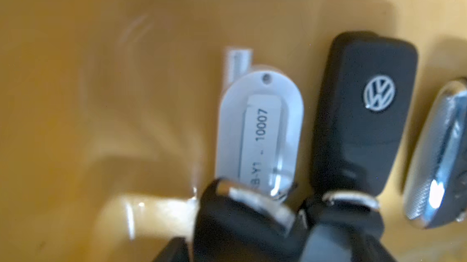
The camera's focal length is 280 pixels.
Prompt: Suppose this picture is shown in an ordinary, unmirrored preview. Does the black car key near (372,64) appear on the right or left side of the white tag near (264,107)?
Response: right

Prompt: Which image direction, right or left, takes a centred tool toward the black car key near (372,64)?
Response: right

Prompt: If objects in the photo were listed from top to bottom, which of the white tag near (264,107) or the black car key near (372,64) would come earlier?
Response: the black car key

